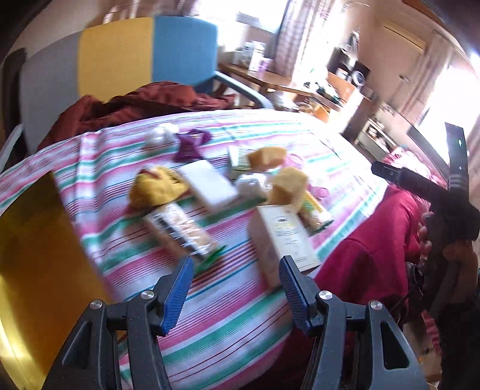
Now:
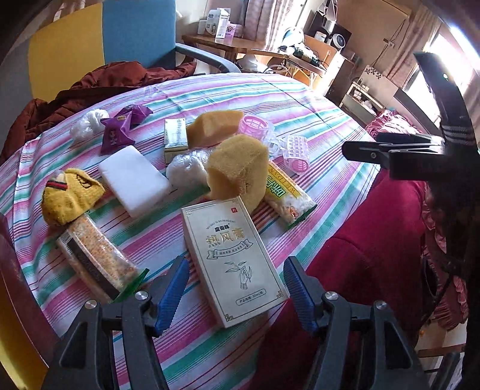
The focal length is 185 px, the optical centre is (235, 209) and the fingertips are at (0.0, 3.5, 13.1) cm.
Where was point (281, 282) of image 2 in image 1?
[315, 257]
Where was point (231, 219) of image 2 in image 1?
[287, 216]
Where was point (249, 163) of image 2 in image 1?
[299, 185]
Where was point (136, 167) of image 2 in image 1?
[210, 176]
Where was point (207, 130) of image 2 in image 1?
[265, 160]
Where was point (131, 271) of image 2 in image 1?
[214, 245]
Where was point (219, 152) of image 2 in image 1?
[279, 175]
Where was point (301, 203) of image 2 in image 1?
[323, 217]
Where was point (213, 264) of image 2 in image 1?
[279, 239]
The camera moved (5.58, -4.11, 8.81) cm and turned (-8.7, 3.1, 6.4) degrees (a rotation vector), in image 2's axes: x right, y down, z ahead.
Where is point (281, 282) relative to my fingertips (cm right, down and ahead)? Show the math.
Match in image 1: (315, 257)
Lens distortion: small
With the camera's turn undone = (315, 257) rotated by (8.7, -3.1, -6.4) degrees = (305, 219)
Parallax in y = 219 - 282 = -63 px
Pixels from centre = 219 - 209 = 10 px
Depth = (focal length · move down - pixels from centre · move ahead) / parallax = (185 · (-4.11) - 10 · 8.81) / (-63) = (-760.35 - 88.1) / (-63) = -848.45 / (-63) = 13.5 cm
Right of the camera ≈ 3.6 cm
Down from the camera ≈ 5.8 cm
Offset = (right, down, depth) - fingertips = (3.6, 5.8, 13.5) - (0.0, 3.5, 13.1) = (3.6, 2.3, 0.4) cm
Would the fingertips close on that exact spot? no
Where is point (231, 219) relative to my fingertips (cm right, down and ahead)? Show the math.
Match in image 1: (287, 216)
Lens distortion: small
With the camera's turn undone = (287, 216) rotated by (8.7, -3.1, -6.4) degrees = (276, 183)
Parallax in x = 276 - 231 = 45 px
Pixels from centre = 276 - 235 = 41 px
Depth = (focal length · move right - pixels from centre · move ahead) / parallax = (185 · 5.58 - 41 · 8.81) / 45 = (1032.3 - 361.21) / 45 = 671.09 / 45 = 14.9 cm
Right of the camera = (x - centre x) · depth / focal length = (231 - 235) · 14.9 / 185 = -0.3 cm
Down from the camera = (y - centre y) · depth / focal length = (219 - 209) · 14.9 / 185 = 0.8 cm
Offset = (right, down, depth) - fingertips = (-0.3, 0.8, 14.9) - (0.0, 3.5, 13.1) = (-0.3, -2.7, 1.8) cm
Would the fingertips close on that exact spot? no
